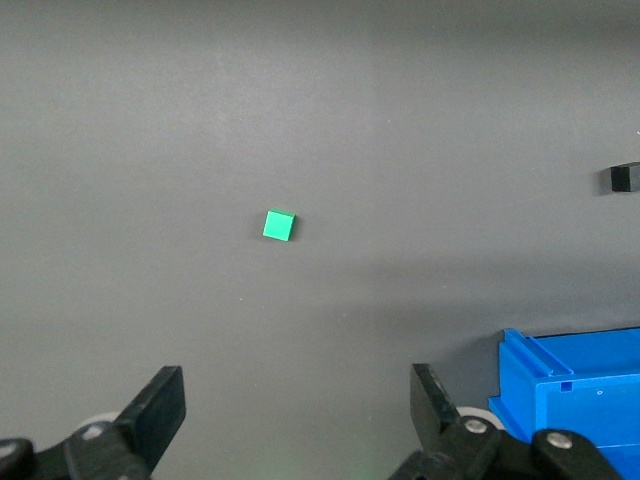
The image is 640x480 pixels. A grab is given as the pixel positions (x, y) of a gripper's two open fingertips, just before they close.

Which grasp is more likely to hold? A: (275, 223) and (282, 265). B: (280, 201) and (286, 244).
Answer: B

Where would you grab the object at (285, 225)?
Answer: [[261, 218], [299, 228]]

